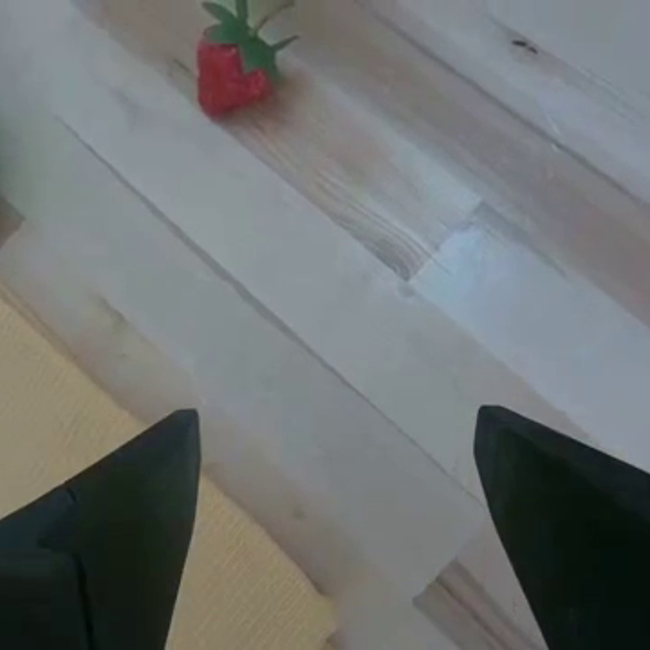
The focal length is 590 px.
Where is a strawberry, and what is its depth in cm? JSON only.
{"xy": [239, 74], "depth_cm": 22.8}
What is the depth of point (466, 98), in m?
0.23
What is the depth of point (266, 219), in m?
0.24
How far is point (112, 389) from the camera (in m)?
0.24
